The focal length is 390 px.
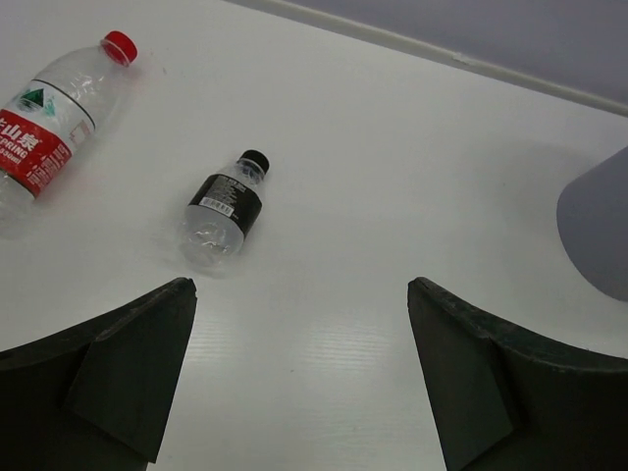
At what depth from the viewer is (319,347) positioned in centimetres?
38.5

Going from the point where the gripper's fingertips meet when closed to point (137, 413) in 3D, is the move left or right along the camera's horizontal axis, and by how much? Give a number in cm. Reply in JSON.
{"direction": "left", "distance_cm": 4.2}

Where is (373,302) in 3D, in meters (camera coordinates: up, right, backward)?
(-0.067, 0.061, -0.417)

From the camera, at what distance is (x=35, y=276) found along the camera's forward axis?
33.7 cm

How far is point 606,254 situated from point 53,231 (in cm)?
61.4

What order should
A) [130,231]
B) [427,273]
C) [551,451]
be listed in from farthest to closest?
1. [427,273]
2. [130,231]
3. [551,451]

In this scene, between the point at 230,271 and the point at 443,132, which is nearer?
the point at 230,271

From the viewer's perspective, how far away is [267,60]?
48.6cm

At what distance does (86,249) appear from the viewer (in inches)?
14.01

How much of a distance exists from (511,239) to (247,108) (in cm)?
37.3

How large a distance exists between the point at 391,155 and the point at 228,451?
0.37 m

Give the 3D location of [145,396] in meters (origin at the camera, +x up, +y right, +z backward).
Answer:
(-0.044, -0.048, -0.107)

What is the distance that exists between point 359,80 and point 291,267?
0.921ft

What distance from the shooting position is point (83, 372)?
0.08 metres

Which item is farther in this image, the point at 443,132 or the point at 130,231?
the point at 443,132

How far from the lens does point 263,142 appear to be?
445mm

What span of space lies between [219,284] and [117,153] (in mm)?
173

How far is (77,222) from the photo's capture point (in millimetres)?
361

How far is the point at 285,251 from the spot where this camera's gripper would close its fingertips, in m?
0.26

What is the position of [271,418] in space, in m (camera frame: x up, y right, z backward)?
(-0.163, -0.042, -0.352)

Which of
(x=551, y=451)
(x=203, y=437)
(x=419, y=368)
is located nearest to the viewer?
(x=551, y=451)

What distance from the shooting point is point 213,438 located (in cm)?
33.4

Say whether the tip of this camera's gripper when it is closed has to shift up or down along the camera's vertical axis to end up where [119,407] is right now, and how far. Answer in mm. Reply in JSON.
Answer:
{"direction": "down", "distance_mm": 24}

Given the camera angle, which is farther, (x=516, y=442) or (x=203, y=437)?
(x=203, y=437)

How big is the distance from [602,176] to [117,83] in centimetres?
58.0

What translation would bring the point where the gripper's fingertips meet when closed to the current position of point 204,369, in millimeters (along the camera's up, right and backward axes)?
(-101, -97, -201)

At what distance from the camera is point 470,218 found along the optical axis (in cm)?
49.0
